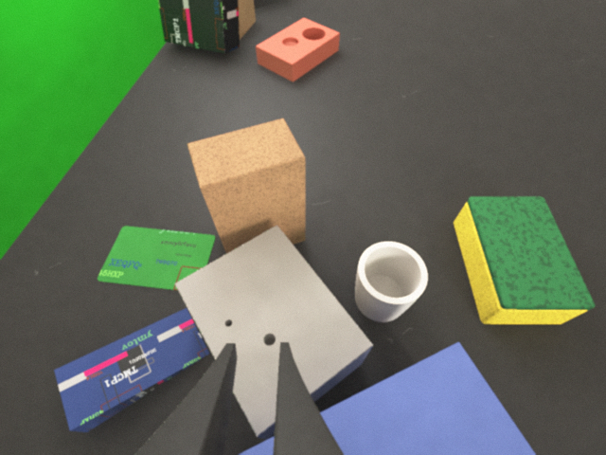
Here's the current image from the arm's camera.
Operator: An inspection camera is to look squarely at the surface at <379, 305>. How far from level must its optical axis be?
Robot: Around 2°.
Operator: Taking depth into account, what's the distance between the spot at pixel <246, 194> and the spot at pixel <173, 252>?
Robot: Around 0.111 metres.
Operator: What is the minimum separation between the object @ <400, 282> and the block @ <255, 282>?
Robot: Around 0.022 metres.
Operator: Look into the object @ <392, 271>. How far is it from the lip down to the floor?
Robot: Around 0.041 metres.
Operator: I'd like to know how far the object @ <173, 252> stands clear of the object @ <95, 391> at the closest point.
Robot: Around 0.013 metres.
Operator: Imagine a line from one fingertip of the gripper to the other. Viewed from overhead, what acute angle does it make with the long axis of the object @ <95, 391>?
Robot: Around 33°.
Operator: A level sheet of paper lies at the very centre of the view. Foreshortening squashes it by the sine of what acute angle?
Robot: Around 57°.
